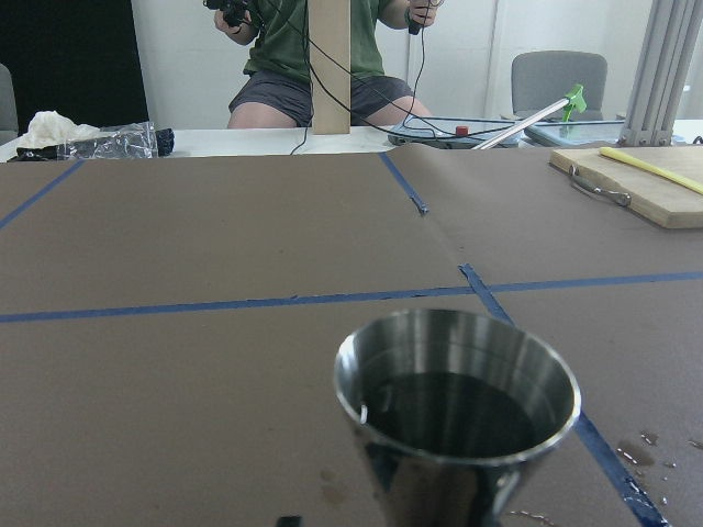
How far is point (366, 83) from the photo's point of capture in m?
1.591

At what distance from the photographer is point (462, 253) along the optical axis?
42.7 cm

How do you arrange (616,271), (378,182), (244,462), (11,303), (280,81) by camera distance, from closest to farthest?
1. (244,462)
2. (11,303)
3. (616,271)
4. (378,182)
5. (280,81)

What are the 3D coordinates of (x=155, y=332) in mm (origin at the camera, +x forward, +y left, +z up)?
(322, 124, -41)

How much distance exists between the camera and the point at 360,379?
12.9 centimetres

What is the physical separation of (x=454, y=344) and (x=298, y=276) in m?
0.265

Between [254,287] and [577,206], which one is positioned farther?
[577,206]

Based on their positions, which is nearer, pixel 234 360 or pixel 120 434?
pixel 120 434

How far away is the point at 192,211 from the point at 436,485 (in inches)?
17.77

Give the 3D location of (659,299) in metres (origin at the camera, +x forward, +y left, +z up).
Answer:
(0.359, -0.216, -0.023)

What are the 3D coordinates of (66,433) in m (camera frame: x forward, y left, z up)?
(0.245, 0.137, -0.080)

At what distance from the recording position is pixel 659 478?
221mm

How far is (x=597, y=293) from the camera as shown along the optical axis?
367 millimetres

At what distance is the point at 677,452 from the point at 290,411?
0.601 feet

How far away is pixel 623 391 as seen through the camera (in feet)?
0.892

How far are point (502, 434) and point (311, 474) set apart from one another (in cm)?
11.9

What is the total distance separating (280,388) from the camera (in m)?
0.274

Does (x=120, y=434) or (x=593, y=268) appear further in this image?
(x=593, y=268)

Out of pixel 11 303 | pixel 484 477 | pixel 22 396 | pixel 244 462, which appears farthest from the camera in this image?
pixel 11 303

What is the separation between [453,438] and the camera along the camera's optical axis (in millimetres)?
140

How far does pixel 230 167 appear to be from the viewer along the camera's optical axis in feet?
2.158

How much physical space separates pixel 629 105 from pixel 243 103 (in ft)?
3.502

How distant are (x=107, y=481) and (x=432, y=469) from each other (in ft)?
0.561
